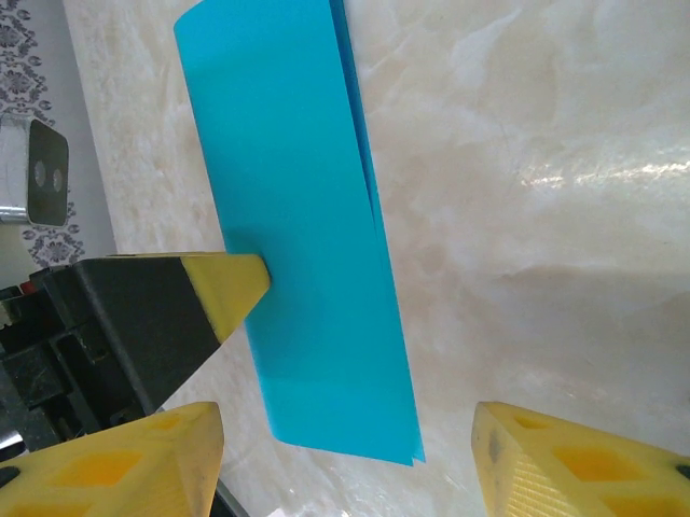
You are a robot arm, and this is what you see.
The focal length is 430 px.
More than 9 inches between the camera and point (591, 251)? Return a boolean.
False
Depth estimate for point (314, 501), please. Measure in inches.
It's about 10.0 inches away.
What's the distance from my viewpoint to point (100, 85) (inches)?
18.7 inches or so.
Find out if point (565, 46) is farther than 7.4 inches from the camera
Return a boolean.
False
If I'm looking through this camera, how far away is point (256, 481) (inches)?
I'd say 13.1 inches.
